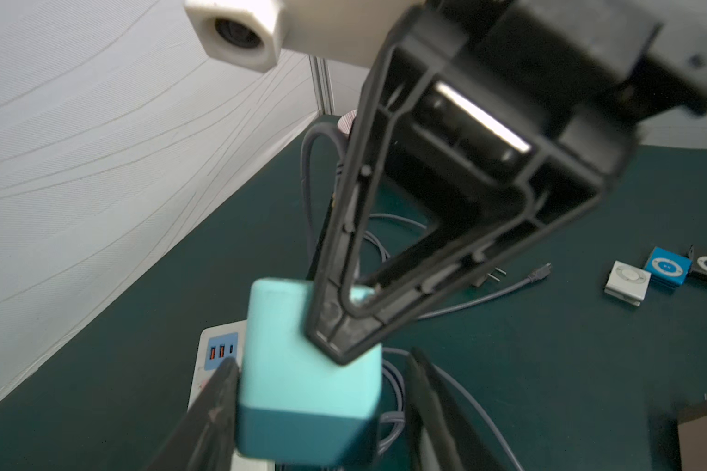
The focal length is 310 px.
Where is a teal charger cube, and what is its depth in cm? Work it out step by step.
Position in the image: (306, 401)
Opposite edges: (242, 367), (381, 379)
Size in the image = √((381 - 242)² + (379 - 367)²) = 140 px
Physical size ≈ 3.8 cm
Distance = focal length · physical size / size in the image = 310 · 3.8 / 140 = 8.4 cm
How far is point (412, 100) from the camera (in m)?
0.08
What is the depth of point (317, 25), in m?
0.10
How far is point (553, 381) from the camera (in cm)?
28.0
